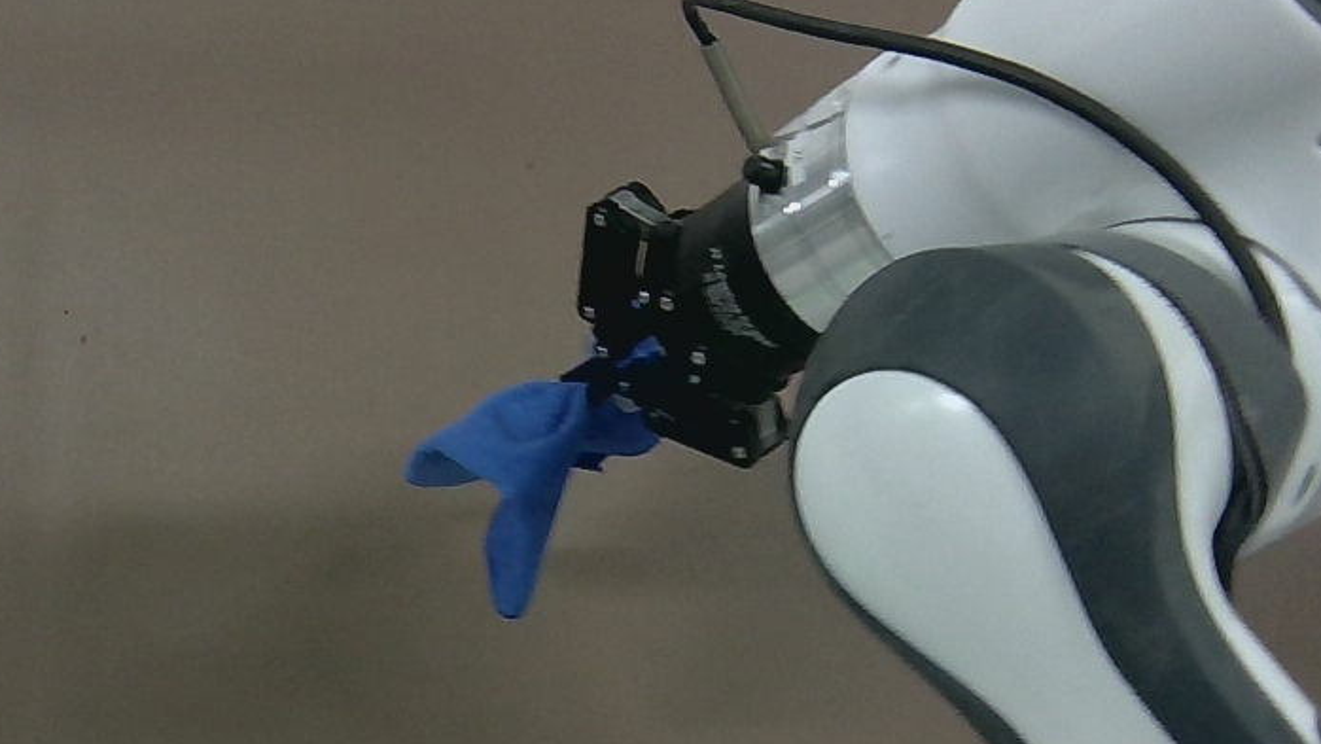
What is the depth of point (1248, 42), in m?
0.297
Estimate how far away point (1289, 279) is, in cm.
32.1
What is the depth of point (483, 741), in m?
0.842
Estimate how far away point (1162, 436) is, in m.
0.280
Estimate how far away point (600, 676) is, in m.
0.842
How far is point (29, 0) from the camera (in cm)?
88.0
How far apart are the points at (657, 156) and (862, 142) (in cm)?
49.8
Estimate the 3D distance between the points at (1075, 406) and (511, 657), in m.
0.598
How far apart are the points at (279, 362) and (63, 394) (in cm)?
14.4
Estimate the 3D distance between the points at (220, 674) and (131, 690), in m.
0.059
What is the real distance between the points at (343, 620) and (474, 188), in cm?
30.4
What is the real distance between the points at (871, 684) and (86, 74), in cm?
66.8
